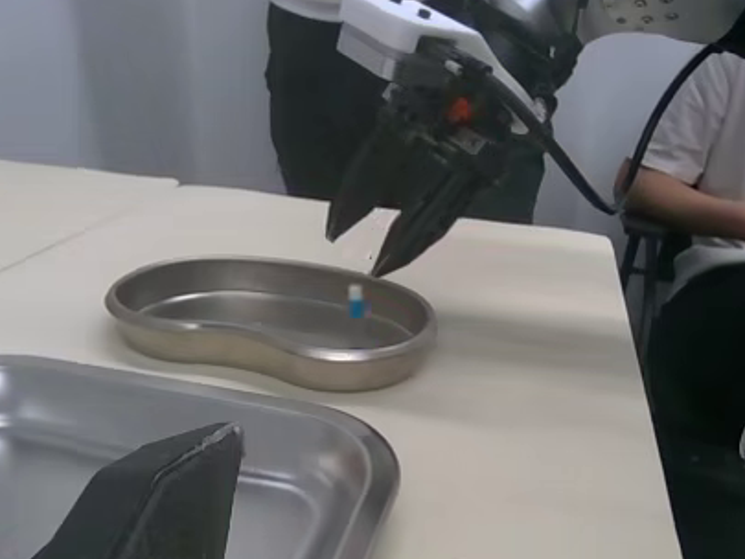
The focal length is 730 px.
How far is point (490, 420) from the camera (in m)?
0.34
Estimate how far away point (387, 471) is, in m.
0.26
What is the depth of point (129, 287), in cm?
39.5
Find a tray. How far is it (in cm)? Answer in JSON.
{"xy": [280, 317], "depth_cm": 41.7}
